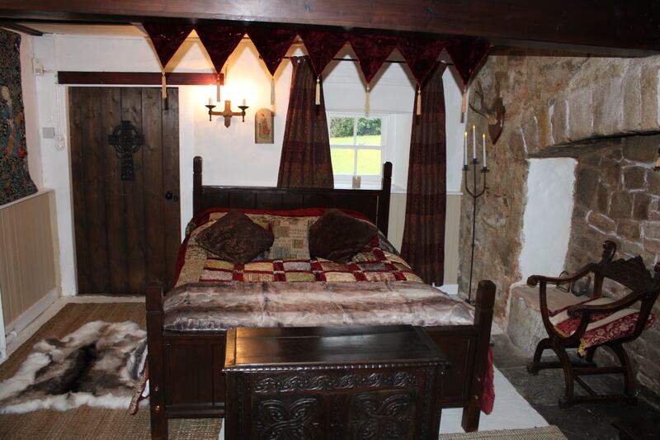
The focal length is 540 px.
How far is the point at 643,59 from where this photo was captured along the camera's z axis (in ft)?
9.07

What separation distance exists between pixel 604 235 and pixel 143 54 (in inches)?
151

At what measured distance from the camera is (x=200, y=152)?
4664mm

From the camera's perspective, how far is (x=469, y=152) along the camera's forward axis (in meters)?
4.90

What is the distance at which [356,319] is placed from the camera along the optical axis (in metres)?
2.80

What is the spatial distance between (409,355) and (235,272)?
1.68 metres

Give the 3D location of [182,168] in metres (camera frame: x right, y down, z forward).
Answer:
(-1.28, -0.44, 4.67)

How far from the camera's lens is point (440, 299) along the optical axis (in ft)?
10.1

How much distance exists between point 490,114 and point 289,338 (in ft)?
9.36

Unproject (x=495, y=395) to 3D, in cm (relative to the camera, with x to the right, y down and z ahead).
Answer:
(104, 109, 337)

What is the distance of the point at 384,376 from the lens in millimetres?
2246

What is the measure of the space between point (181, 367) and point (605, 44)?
2.56 meters

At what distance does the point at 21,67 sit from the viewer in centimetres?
417

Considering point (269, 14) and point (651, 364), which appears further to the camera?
point (651, 364)

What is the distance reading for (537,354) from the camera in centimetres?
366

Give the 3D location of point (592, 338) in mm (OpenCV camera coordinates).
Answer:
(1547, 694, 3168)

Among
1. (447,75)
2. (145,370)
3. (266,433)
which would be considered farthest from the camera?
(447,75)

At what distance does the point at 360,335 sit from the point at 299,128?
8.15 feet

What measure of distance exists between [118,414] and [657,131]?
331 cm

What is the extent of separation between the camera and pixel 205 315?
267cm

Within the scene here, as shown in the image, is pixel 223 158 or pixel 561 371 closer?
pixel 561 371

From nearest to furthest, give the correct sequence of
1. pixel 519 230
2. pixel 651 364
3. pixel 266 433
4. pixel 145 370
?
pixel 266 433, pixel 145 370, pixel 651 364, pixel 519 230

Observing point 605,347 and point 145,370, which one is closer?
point 145,370
